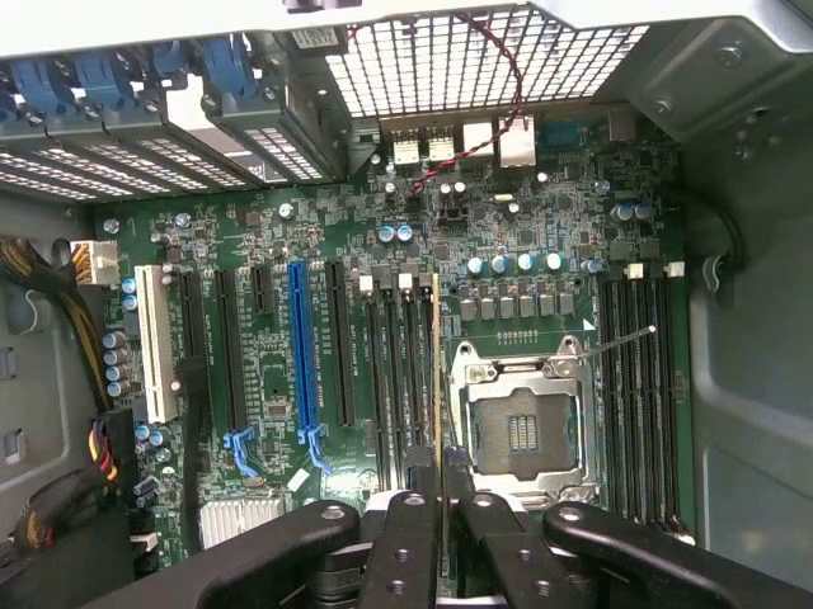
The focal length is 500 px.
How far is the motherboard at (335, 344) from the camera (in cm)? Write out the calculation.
Physical size ≈ 32.1 cm
Endpoints: (105, 360), (686, 322)
Size in pixels = √((686 - 105)² + (360 - 322)²) = 582 px
Distance = focal length · physical size / size in pixels = 500 · 32.1 / 582 = 27.6 cm
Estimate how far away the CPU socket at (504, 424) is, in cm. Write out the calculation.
Physical size ≈ 7.6 cm
Endpoints: (455, 428), (595, 419)
Size in pixels = √((595 - 455)² + (428 - 419)²) = 140 px
Distance = focal length · physical size / size in pixels = 500 · 7.6 / 140 = 27.1 cm
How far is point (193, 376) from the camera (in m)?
0.263
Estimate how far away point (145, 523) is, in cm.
28.4
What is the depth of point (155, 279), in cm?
27.2
